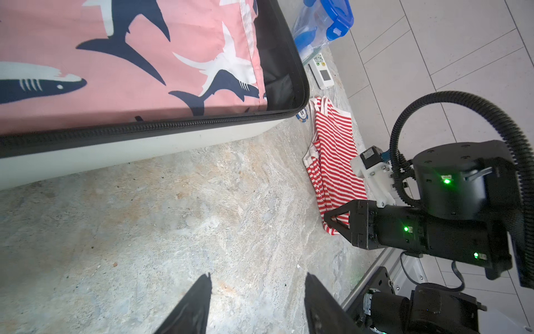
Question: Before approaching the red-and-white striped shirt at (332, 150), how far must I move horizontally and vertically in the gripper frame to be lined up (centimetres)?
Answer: 18 centimetres right and 5 centimetres down

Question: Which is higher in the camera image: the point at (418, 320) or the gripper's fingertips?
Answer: the gripper's fingertips

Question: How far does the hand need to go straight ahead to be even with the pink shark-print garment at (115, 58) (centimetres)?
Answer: around 12 centimetres

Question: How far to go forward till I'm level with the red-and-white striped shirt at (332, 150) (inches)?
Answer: around 14 inches

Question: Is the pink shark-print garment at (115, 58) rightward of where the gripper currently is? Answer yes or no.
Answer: no

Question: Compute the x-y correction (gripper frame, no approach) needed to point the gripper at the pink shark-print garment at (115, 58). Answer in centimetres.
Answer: 11 centimetres left and 10 centimetres up

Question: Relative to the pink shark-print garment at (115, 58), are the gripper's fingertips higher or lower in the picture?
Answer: lower

